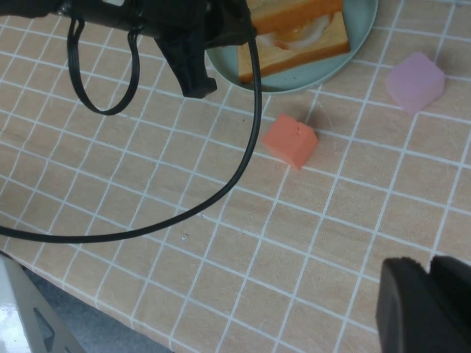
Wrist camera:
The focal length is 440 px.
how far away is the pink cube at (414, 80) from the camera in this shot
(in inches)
Approximately 15.2 in.
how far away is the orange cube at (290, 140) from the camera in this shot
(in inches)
Approximately 16.1 in.
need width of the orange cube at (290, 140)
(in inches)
About 1.8 in.
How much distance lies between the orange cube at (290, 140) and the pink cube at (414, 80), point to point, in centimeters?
It's about 11.8 cm.
